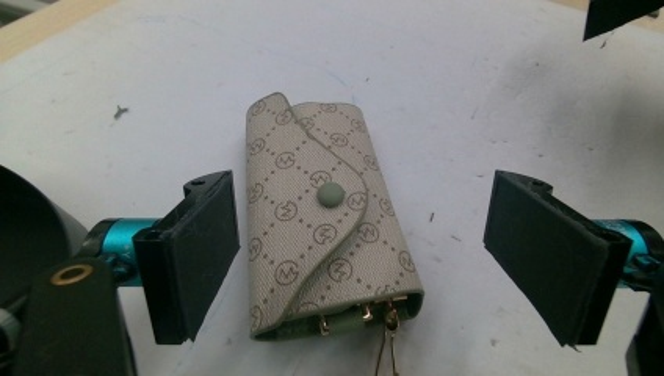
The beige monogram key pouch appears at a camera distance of 104 millimetres.
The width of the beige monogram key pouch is 52 millimetres.
